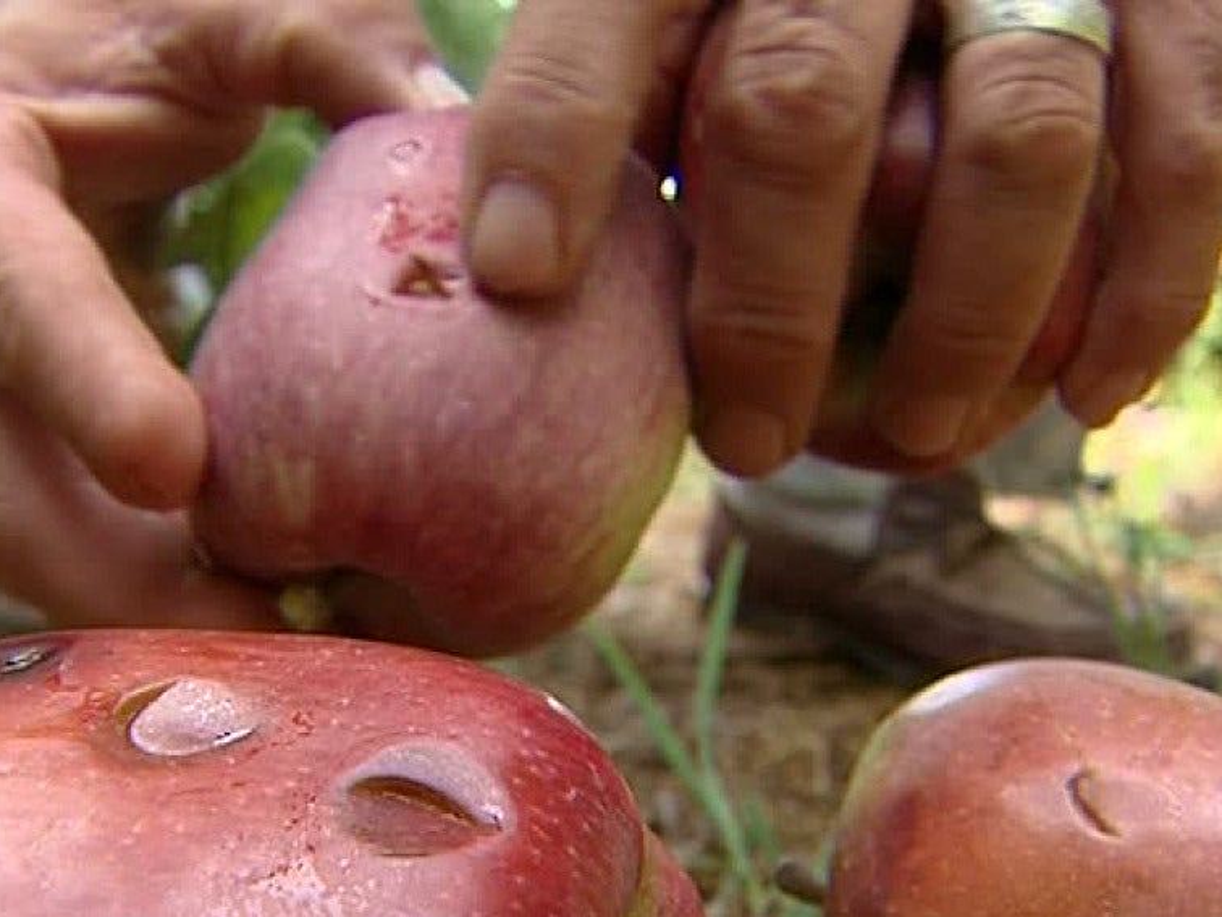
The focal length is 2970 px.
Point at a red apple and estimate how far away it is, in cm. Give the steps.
Pixel: (438, 403)
Edges: (303, 190), (574, 616)
Size in pixels = sqrt((574 - 303)^2 + (616 - 190)^2) = 505 px
Actual size: about 6.8 cm
Depth = focal length * actual size / size in pixels = 2970 * 6.8 / 505 = 40.0 cm
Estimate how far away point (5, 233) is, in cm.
41.8
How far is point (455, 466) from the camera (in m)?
0.389
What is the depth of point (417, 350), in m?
0.393
